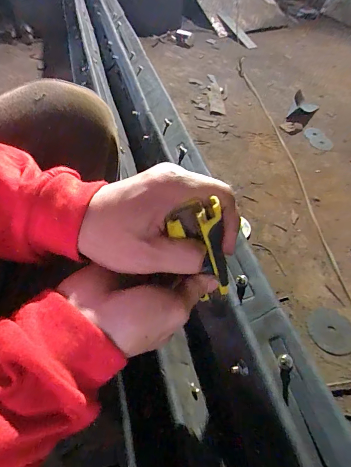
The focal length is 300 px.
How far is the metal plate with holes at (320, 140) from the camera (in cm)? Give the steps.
Endpoints: (307, 128), (328, 151)
Real size ≈ 11.5 cm
Size in the image = √((328 − 307)² + (151 − 128)²) = 31 px
Depth = focal length × real size ÷ size in the image = 300 × 11.5 ÷ 31 = 111.3 cm
